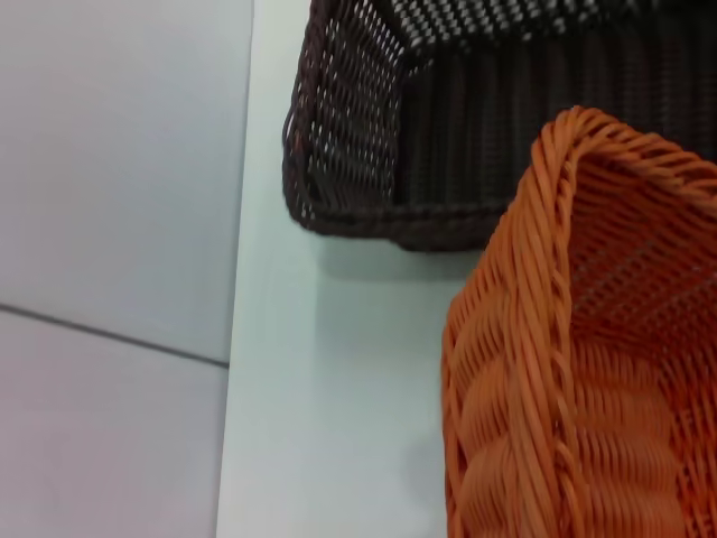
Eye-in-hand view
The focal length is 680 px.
From the viewpoint of this photo, the spot at pixel (289, 464) is 45.9 centimeters away.
Between the spot at pixel (686, 82) and the spot at pixel (193, 309), the one that comes first in depth is the spot at pixel (686, 82).
The depth gap between the spot at pixel (74, 379) and the farther spot at pixel (270, 250) is 10.4 centimeters.
Seen from the camera, the spot at pixel (278, 61) lies at a depth of 56.8 centimeters.
The z-distance from the camera to the spot at pixel (57, 136) is 42.5 centimeters.
The real-world distance between the spot at pixel (74, 379) and the spot at pixel (686, 82) is approximately 39.2 centimeters.
